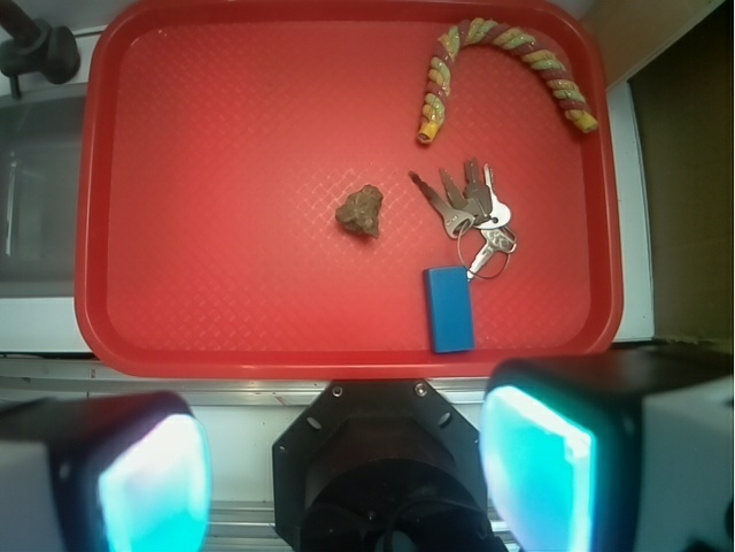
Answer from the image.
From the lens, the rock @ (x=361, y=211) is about twenty-six centimetres away.
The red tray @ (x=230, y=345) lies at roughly twenty-eight centimetres from the camera.
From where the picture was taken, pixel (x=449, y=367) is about twenty-seven centimetres away.
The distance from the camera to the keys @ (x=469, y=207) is twenty-eight centimetres.
